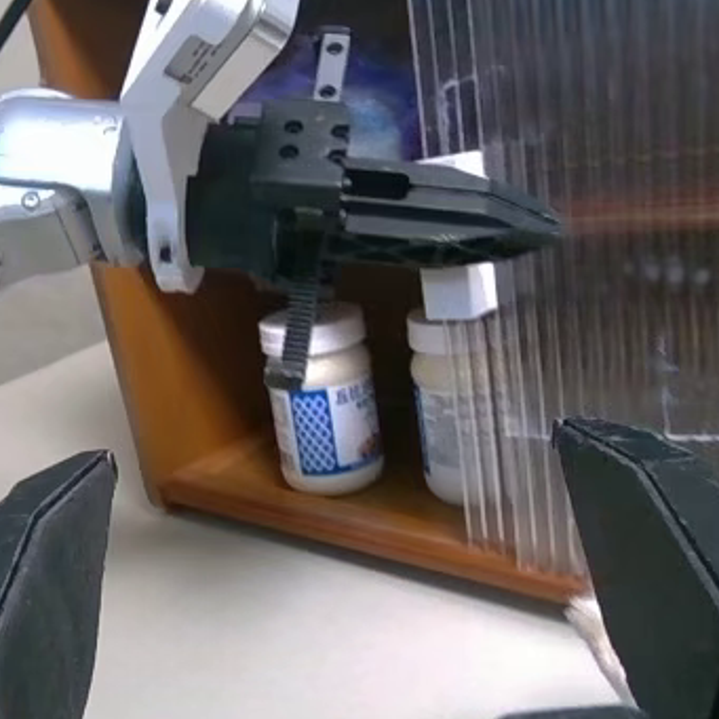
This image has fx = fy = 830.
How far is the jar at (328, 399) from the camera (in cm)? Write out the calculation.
Actual span: about 5.2 cm
Edge pixels: (273, 407), (374, 394)
Span in the image = sqrt((374 - 273)^2 + (407 - 394)^2) = 102 px
Distance = focal length * actual span / span in the image = 830 * 5.2 / 102 = 42.3 cm
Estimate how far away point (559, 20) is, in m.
0.270
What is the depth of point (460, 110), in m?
0.299
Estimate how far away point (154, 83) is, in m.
0.210
